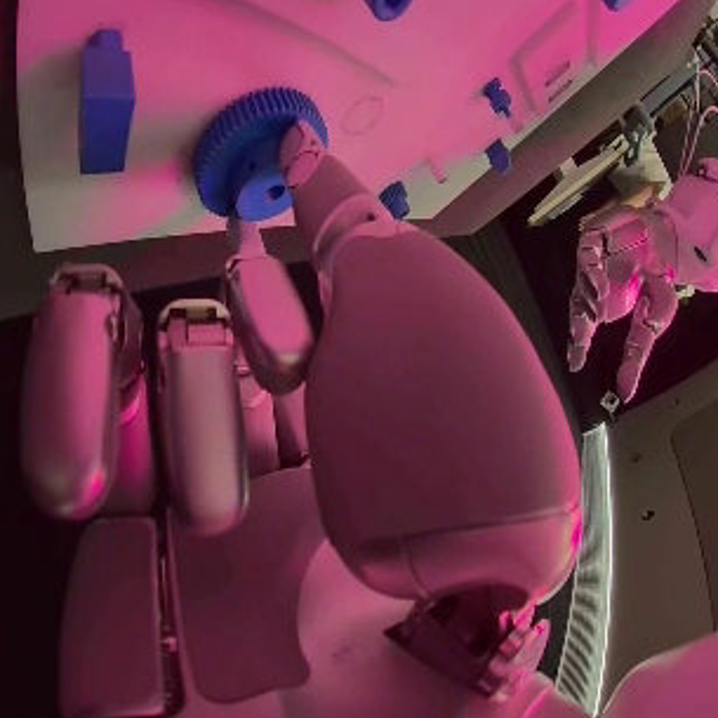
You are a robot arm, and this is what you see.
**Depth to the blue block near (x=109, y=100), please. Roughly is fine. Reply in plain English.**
The z-distance from the camera to the blue block near (x=109, y=100) is 4 cm.

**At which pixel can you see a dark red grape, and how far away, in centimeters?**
I can't answer that: there isn't a dark red grape in the photo.

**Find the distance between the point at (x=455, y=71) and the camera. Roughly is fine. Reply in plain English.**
In camera coordinates, the point at (x=455, y=71) has a depth of 14 cm.

